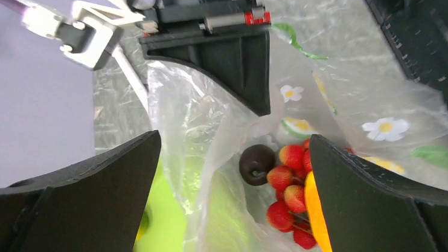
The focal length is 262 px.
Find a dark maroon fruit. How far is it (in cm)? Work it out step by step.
Position in the image: (257, 164)
Edges: (247, 182), (265, 145)
Size in the image = sqrt((265 - 247)^2 + (182 - 145)^2) = 41 px
True size: about 6.6 cm
Distance = focal length * true size / size in the image = 262 * 6.6 / 41 = 42.2 cm
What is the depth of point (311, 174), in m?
0.342
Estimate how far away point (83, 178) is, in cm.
8.1
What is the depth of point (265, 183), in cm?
45.4
